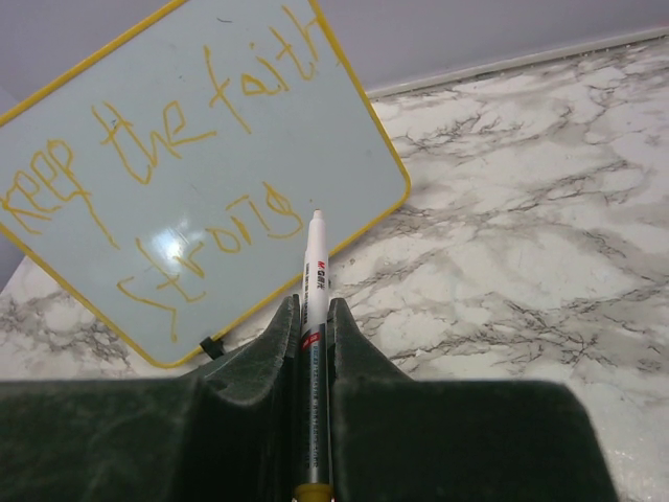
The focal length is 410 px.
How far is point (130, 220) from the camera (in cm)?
38.4
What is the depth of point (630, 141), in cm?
42.6
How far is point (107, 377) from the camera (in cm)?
50.3
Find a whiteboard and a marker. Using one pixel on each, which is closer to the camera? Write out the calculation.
Whiteboard: pixel (168, 172), depth: about 37.9 cm
Marker: pixel (315, 485), depth: about 8.5 cm
Compare the depths: 8.5 < 37.9
Answer: marker
